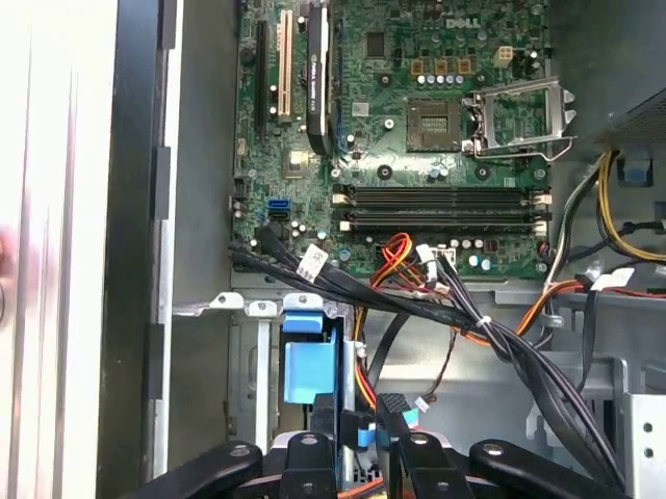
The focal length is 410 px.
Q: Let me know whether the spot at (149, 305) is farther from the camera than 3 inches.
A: yes
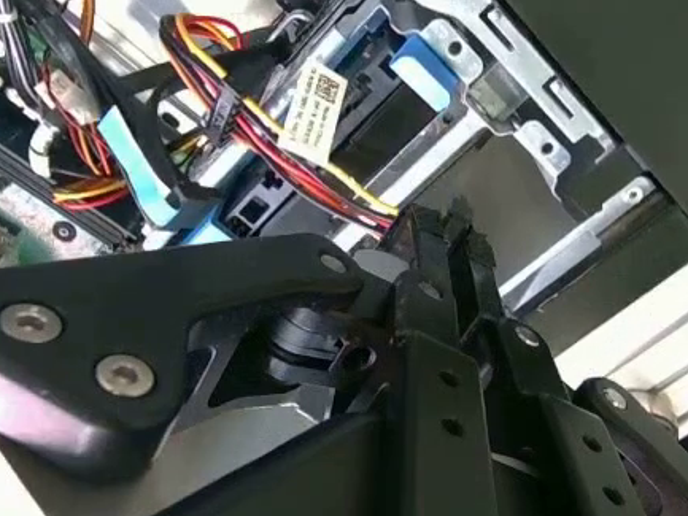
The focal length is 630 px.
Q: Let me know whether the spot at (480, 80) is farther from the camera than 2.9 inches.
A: yes
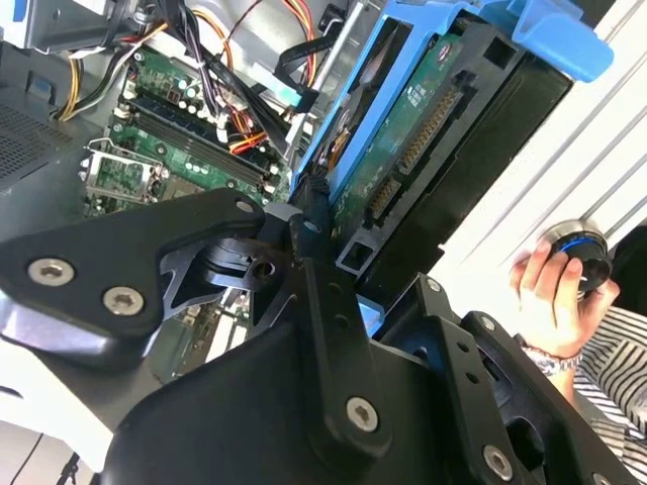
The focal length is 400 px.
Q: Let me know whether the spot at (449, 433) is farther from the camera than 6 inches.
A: no
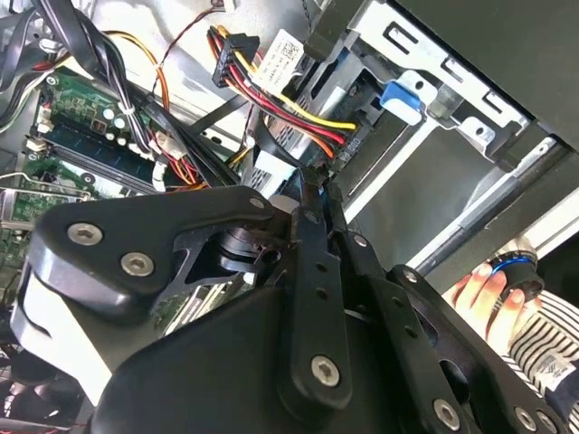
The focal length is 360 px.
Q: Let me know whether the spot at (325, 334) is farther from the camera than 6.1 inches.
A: no
